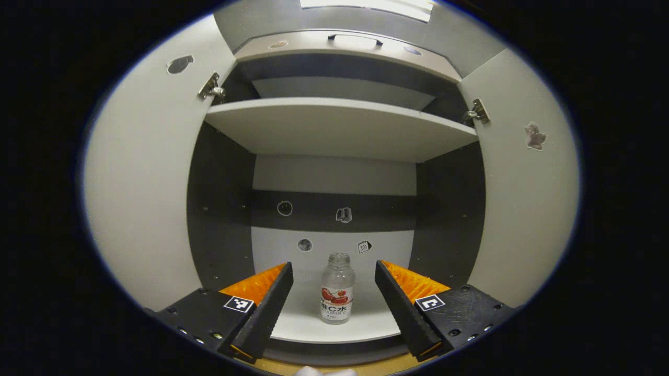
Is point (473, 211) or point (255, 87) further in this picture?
point (255, 87)

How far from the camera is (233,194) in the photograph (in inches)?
12.40

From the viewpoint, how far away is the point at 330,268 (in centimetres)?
24.7

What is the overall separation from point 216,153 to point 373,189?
38.5cm

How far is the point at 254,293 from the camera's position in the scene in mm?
84

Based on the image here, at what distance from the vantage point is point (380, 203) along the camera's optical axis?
0.448 m

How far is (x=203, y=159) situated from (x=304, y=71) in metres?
0.266

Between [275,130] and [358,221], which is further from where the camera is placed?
[358,221]

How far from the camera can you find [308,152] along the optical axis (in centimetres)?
40.6

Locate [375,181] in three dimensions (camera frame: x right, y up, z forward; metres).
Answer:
(0.101, 0.030, 0.450)

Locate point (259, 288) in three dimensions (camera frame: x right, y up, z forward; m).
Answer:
(-0.057, -0.080, 0.094)

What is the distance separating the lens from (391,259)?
449 mm

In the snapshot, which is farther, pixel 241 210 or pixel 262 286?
pixel 241 210

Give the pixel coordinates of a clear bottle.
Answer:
[336,290]

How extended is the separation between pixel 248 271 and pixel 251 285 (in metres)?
0.353

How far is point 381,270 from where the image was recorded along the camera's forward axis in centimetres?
13.2

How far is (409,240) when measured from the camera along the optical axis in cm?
45.7

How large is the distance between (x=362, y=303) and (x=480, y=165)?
436 mm
